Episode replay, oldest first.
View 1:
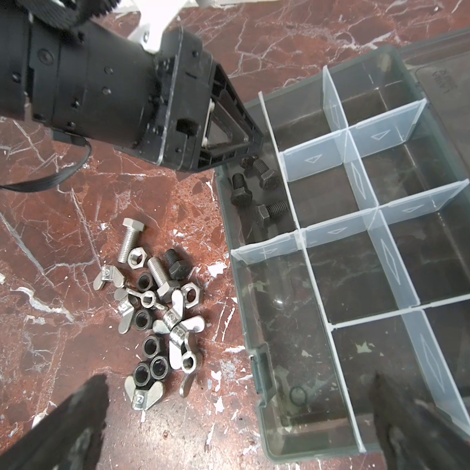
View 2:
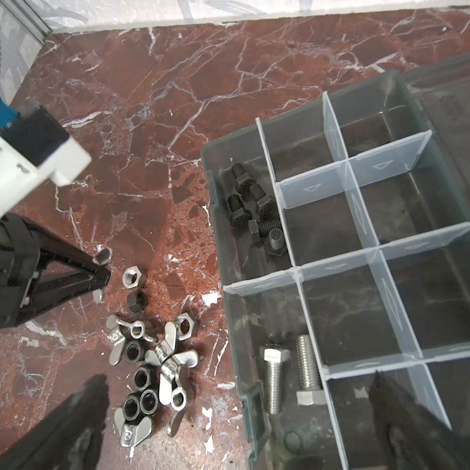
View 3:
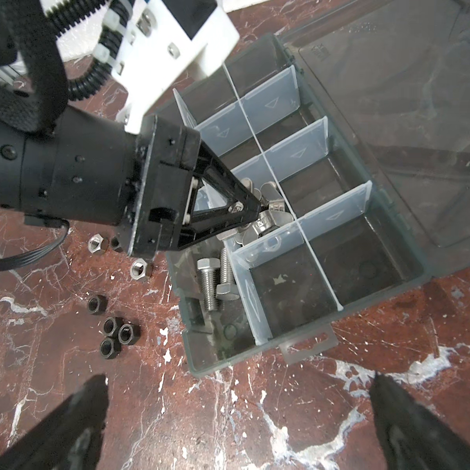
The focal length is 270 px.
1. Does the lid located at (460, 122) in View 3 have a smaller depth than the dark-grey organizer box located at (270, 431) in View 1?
no
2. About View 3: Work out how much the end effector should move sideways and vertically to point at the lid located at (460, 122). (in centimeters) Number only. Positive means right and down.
[22, -7]
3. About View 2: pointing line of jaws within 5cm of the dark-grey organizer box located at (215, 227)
yes
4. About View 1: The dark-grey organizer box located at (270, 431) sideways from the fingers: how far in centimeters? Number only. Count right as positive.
3
